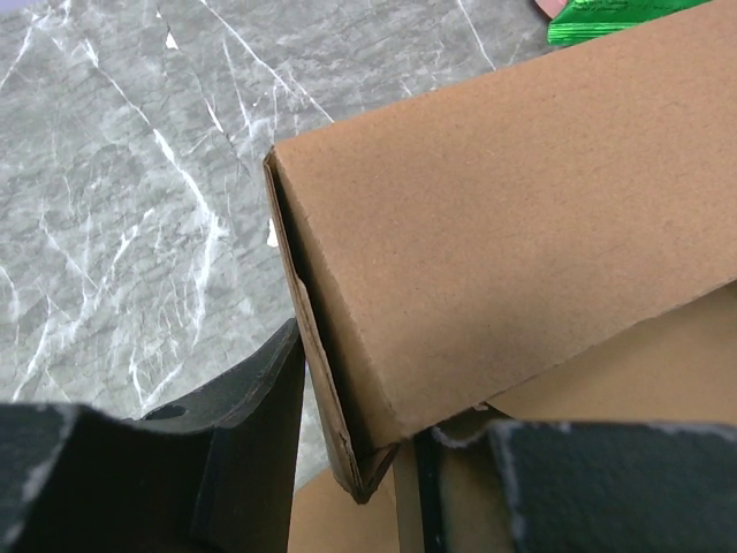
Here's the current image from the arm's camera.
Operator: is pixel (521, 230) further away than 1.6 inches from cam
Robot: Yes
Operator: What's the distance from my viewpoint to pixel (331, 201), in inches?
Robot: 3.3
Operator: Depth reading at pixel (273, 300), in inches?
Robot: 10.7
